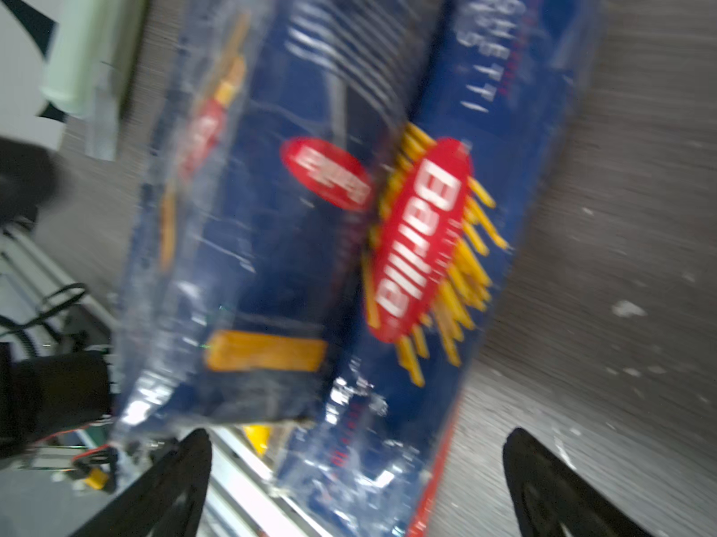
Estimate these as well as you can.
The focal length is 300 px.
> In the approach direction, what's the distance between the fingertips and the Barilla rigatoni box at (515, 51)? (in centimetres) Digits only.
8.2
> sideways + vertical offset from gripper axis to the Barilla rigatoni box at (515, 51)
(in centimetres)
right 6.4 / up 10.7
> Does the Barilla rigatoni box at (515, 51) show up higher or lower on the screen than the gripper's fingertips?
higher
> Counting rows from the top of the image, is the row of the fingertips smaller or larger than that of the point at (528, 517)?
smaller
